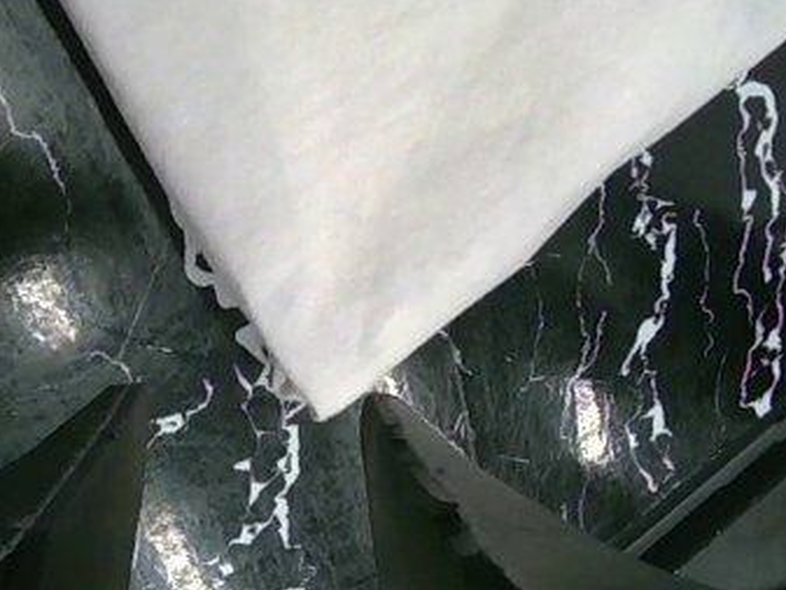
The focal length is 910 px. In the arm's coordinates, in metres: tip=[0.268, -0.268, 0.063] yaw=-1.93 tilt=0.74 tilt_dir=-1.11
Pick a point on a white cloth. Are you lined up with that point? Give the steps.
White cloth: at (383, 12)
Going straight down, the gripper lands at: (121, 317)
Offset right in the picture ≈ 0.046 m
Offset up in the picture ≈ 0.062 m
Picture right, in the arm's axes = (cos(yaw), sin(yaw)) = (cos(-1.93), sin(-1.93)) = (-0.352, -0.936)
Picture up, in the arm's axes = (-sin(yaw), cos(yaw)) = (0.936, -0.352)
Move = offset right * picture right + offset up * picture up = 0.046 * (-0.352, -0.936) + 0.062 * (0.936, -0.352) = (0.042, -0.065) m
Goal = tip + move = (0.268, -0.268) + (0.042, -0.065) = (0.310, -0.333) m
Distance to move = sqrt(0.042^2 + (-0.065)^2) = 0.077 m
Lined up (within 0.02 m)? 0.077 >= 0.02, so no
